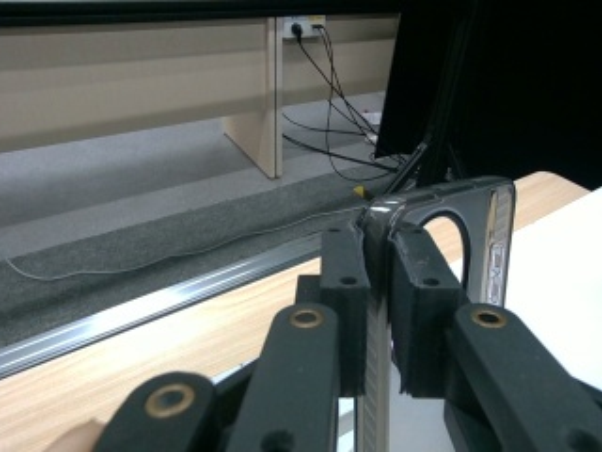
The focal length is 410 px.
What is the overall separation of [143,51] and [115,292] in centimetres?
76.8

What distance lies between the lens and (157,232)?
5.107 ft

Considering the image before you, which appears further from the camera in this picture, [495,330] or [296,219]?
[296,219]

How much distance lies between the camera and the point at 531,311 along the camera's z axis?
0.38 m

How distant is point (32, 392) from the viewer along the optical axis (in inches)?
13.54

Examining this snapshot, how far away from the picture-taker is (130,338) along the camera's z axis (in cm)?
38.6

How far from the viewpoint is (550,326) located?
369 millimetres

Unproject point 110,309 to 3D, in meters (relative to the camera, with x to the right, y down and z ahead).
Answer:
(-0.568, 0.251, 1.274)

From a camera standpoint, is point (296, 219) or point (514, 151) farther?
point (296, 219)

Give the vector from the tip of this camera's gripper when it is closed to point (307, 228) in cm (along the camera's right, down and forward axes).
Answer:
(0.9, 0.3, 147.9)

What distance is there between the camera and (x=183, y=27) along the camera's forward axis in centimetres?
135.4

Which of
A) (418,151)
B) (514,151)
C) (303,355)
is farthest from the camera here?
(418,151)

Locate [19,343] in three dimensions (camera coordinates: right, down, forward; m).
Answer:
(-0.765, 0.322, 1.183)

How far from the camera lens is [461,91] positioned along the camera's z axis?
135.7 cm

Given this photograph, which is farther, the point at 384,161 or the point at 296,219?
the point at 384,161

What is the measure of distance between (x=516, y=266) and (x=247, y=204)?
1.36 metres

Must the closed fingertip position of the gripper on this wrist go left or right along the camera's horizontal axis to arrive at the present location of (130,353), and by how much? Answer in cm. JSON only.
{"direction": "left", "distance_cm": 16.8}

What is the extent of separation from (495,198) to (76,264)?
1521 millimetres

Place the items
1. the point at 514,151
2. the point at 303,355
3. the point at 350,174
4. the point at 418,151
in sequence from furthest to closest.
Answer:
the point at 350,174 > the point at 418,151 > the point at 514,151 > the point at 303,355

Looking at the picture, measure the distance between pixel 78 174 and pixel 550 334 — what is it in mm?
1959

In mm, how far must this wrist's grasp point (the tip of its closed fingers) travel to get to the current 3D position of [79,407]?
322

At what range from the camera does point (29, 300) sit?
1.30 meters

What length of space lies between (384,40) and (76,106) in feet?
3.90

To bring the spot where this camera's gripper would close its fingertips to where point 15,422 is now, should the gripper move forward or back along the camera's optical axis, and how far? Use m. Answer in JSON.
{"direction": "forward", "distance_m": 0.213}

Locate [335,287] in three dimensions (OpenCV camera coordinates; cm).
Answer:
(0.7, 1.2, 7.9)

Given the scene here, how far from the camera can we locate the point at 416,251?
8.9cm

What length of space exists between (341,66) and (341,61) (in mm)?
23
